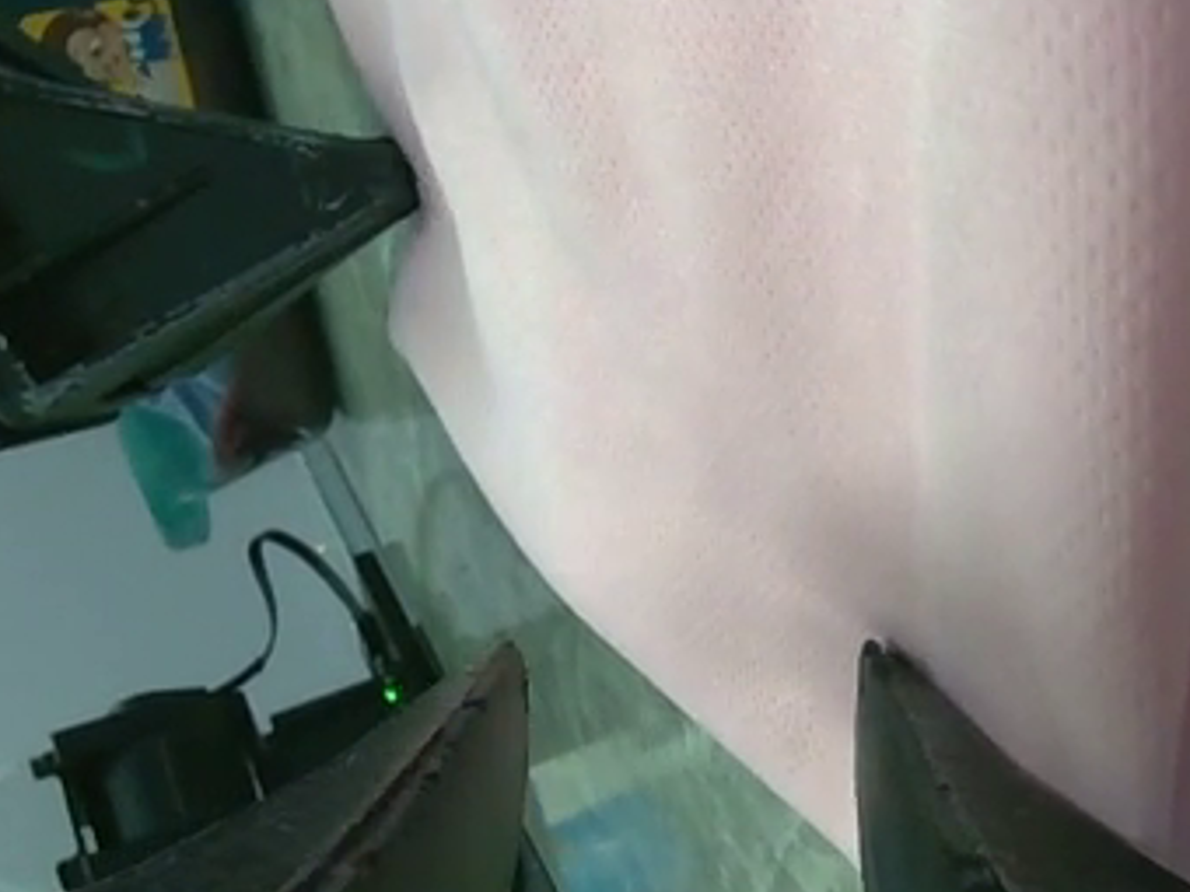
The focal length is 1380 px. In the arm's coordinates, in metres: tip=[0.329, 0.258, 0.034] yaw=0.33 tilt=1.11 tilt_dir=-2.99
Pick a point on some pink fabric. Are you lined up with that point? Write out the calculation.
Pink fabric: at (855, 47)
Spot straight below the gripper: (829, 629)
Offset right in the picture: about -0.003 m
Offset up in the picture: about 0.066 m
Picture right, in the arm's axes = (cos(yaw), sin(yaw)) = (cos(0.33), sin(0.33)) = (0.946, 0.324)
Picture up, in the arm's axes = (-sin(yaw), cos(yaw)) = (-0.324, 0.946)
Move = offset right * picture right + offset up * picture up = -0.003 * (0.946, 0.324) + 0.066 * (-0.324, 0.946) = (-0.024, 0.061) m
Goal = tip + move = (0.329, 0.258) + (-0.024, 0.061) = (0.305, 0.319) m
Distance to move = sqrt((-0.024)^2 + 0.061^2) = 0.066 m
Lined up (within 0.02 m)? 0.066 >= 0.02, so no
